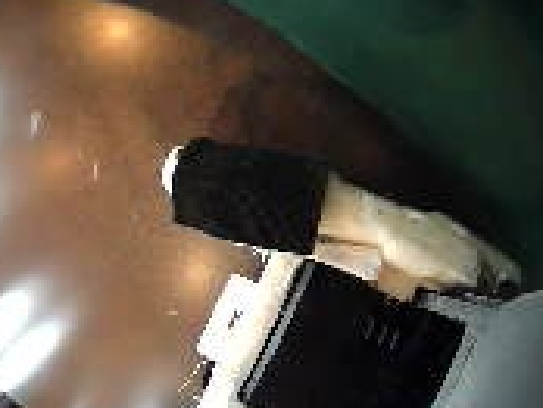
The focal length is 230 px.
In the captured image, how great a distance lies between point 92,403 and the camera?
0.093 metres

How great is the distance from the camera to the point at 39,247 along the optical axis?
57mm

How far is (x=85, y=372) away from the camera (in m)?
0.079

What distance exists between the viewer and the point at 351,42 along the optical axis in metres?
0.038

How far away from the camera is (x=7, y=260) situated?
60 mm

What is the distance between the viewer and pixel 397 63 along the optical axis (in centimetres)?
3.8
